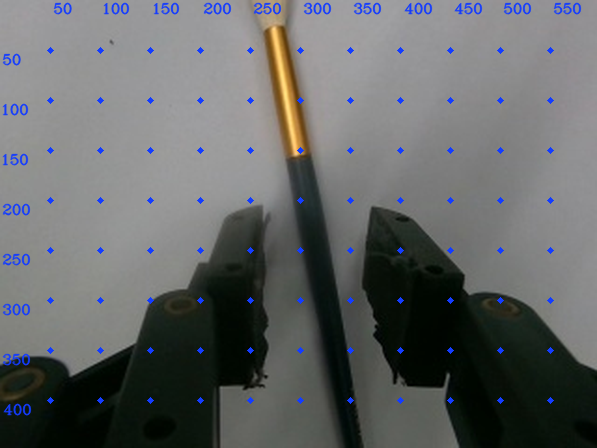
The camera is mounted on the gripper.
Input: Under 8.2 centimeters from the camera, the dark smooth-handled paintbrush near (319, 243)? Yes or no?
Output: no
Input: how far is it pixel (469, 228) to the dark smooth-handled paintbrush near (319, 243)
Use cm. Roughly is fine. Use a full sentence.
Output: The vector from pixel (469, 228) to the dark smooth-handled paintbrush near (319, 243) has a length of 5 centimeters.
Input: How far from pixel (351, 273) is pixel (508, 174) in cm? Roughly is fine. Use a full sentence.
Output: Pixel (351, 273) lies at a distance from pixel (508, 174) of about 6 centimeters.
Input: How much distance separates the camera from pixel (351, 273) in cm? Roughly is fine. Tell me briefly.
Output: The scene depth at pixel (351, 273) is 12 centimeters.
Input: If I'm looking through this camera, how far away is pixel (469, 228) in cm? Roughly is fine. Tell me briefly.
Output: Pixel (469, 228) has a depth from the camera of 13 centimeters.
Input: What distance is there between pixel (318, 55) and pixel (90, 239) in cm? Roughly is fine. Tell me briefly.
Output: As the crow flies, pixel (318, 55) to pixel (90, 239) is 8 centimeters.
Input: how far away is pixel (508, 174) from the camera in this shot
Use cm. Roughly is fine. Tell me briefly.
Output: The distance between the lens and pixel (508, 174) is 13 centimeters.
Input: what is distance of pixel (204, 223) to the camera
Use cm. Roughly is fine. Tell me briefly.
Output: From the lens, pixel (204, 223) is about 12 centimeters away.
